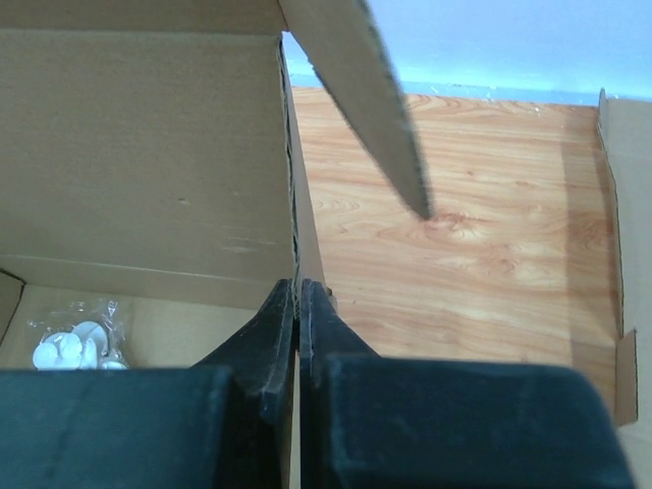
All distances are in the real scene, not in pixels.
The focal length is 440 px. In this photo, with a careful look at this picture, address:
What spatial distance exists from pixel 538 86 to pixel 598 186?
0.130m

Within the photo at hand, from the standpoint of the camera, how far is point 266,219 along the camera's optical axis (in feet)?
0.637

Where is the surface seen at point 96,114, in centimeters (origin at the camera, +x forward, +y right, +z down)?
(14.2, -7.8, -4.4)

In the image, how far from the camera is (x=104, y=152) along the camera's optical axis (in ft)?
0.532

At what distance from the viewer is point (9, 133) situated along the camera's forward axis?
157mm

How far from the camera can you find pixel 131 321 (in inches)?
13.04

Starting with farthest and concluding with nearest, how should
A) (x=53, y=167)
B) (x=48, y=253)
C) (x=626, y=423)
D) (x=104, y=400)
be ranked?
1. (x=626, y=423)
2. (x=48, y=253)
3. (x=53, y=167)
4. (x=104, y=400)

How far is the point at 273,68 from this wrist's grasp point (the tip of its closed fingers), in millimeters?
72

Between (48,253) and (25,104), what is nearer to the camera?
(25,104)

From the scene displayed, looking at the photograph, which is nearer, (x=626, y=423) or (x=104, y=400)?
(x=104, y=400)

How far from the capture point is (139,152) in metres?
0.159

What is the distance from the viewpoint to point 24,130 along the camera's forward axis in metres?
0.155

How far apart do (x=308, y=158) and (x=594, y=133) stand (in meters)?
0.267

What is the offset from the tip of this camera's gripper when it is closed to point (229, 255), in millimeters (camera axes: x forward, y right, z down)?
(91, -37, -11)

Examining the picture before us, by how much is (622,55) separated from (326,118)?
279mm

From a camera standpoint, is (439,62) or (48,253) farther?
(439,62)

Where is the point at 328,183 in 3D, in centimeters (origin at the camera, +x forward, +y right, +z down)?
(40.2, 0.2, -5.6)

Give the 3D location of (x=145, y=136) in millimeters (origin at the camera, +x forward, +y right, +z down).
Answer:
(150, -64, -38)

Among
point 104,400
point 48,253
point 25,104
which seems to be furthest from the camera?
point 48,253

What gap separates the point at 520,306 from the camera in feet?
1.120

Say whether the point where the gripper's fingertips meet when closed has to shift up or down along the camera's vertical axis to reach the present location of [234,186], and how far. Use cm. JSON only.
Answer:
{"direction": "up", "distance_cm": 4.0}

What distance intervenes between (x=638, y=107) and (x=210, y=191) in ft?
1.394

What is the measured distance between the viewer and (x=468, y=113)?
0.438 meters

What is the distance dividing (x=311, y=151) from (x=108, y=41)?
1.027 feet

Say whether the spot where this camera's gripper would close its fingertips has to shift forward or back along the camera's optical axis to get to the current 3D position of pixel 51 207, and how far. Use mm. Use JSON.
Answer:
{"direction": "forward", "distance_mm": 62}

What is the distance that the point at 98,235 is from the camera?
0.783 feet

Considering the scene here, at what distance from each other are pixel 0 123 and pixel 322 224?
0.260 metres
